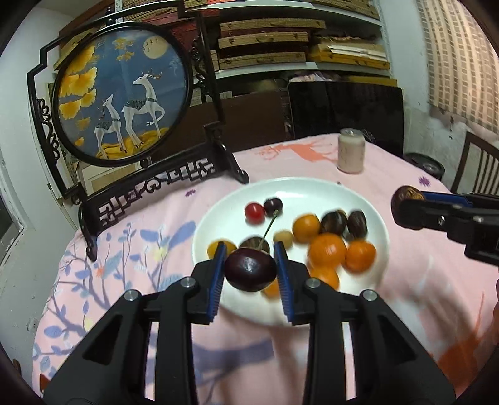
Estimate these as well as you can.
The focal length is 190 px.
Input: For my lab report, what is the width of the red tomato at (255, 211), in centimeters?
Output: 3.1
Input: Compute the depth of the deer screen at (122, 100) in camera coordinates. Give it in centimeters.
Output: 27.2
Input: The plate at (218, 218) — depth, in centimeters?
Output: 29.0
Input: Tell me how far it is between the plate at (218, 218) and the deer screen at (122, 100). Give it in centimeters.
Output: 29.5
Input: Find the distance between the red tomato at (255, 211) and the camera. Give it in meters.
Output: 0.281
